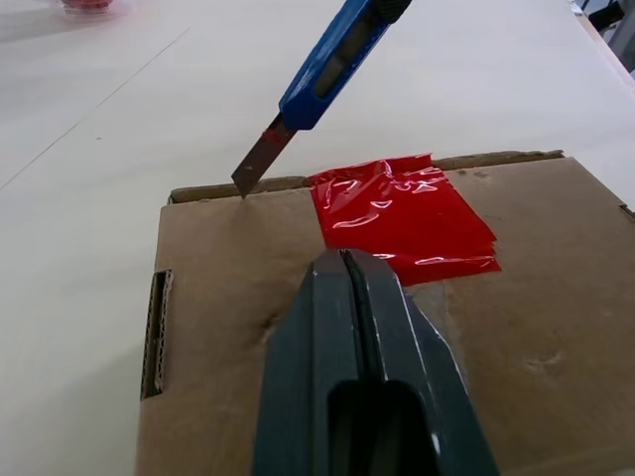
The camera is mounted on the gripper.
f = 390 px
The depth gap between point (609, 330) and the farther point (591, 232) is 2.4 cm.
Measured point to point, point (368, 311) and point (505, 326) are 5.2 cm apart.
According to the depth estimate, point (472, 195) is 13.3 cm from the camera.
